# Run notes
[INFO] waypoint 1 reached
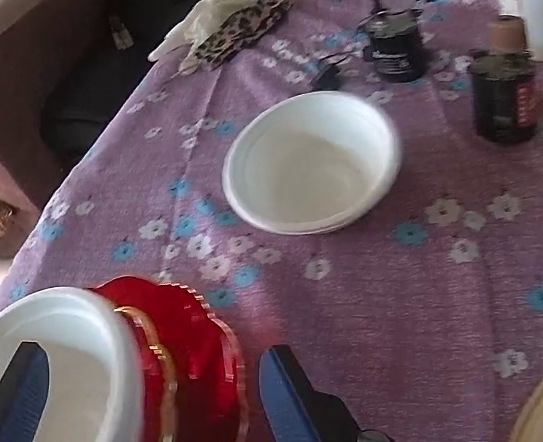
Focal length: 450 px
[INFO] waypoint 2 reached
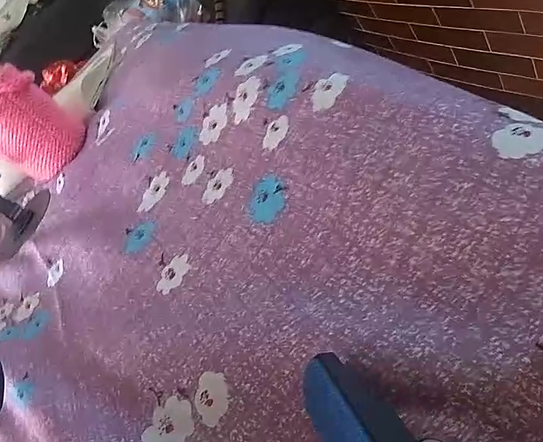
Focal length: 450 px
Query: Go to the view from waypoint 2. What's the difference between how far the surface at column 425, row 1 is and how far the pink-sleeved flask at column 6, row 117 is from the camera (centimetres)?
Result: 44.4
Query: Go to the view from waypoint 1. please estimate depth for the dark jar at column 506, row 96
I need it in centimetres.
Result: 30.0
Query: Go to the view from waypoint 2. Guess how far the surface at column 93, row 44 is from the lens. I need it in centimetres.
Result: 127.8
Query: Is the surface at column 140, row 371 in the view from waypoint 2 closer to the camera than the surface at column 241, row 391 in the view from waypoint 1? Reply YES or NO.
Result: YES.
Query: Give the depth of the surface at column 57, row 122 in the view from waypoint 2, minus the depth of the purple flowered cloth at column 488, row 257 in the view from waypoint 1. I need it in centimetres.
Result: 10.7
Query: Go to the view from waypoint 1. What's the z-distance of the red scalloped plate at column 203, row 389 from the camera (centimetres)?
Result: 22.2
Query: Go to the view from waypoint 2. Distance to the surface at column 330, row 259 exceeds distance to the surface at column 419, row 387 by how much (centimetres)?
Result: 4.5
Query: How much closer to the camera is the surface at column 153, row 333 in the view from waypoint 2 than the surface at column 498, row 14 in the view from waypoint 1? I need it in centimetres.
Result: 25.5
